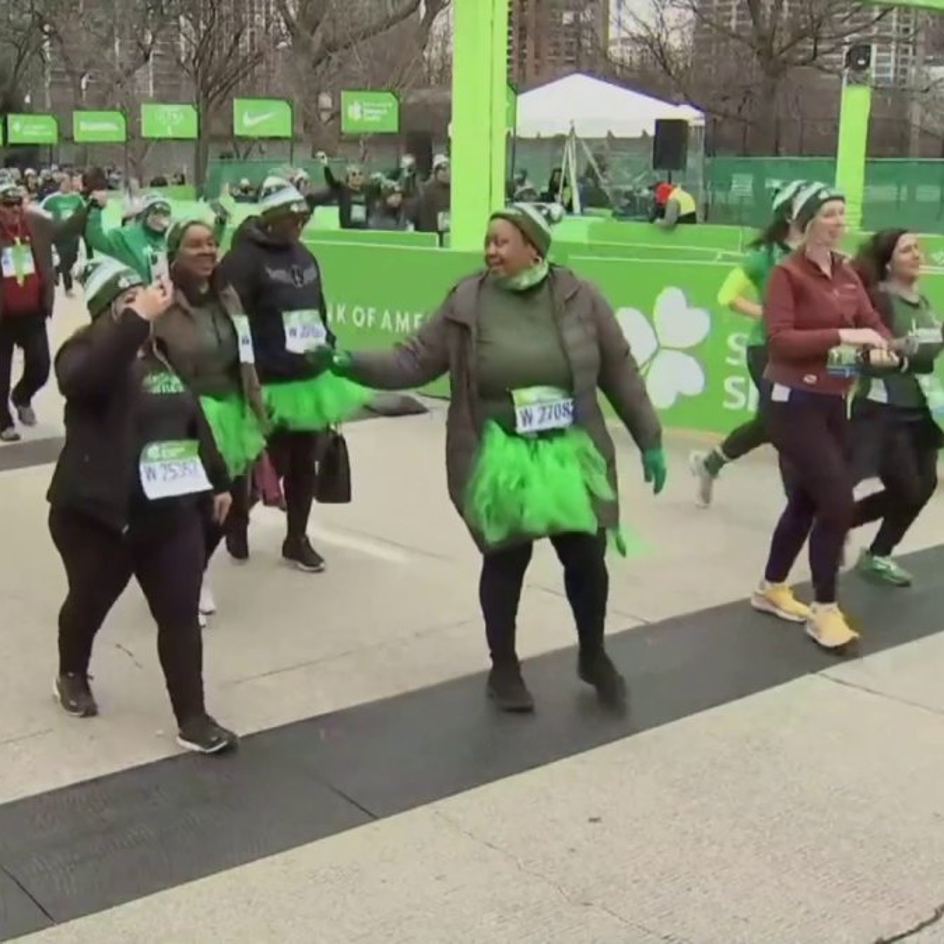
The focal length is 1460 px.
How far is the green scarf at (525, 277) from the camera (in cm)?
457.8
